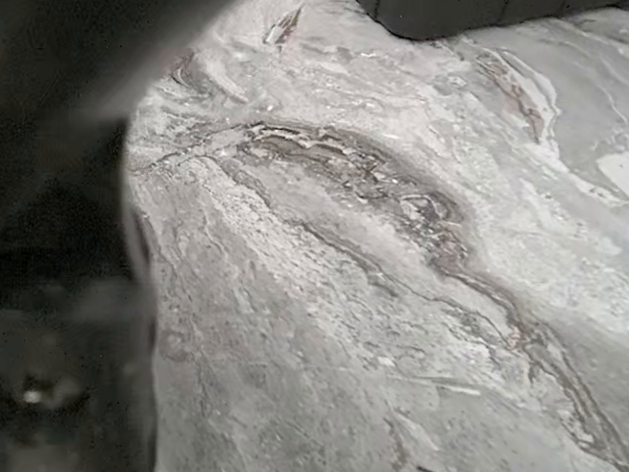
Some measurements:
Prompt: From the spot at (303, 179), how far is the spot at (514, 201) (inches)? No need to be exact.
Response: 4

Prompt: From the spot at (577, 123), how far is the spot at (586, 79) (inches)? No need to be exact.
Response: 2

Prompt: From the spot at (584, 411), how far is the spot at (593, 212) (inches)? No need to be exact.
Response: 4

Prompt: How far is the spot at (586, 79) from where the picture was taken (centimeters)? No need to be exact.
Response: 44

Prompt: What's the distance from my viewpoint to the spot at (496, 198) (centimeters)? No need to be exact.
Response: 35

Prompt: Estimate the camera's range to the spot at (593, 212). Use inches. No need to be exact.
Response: 14

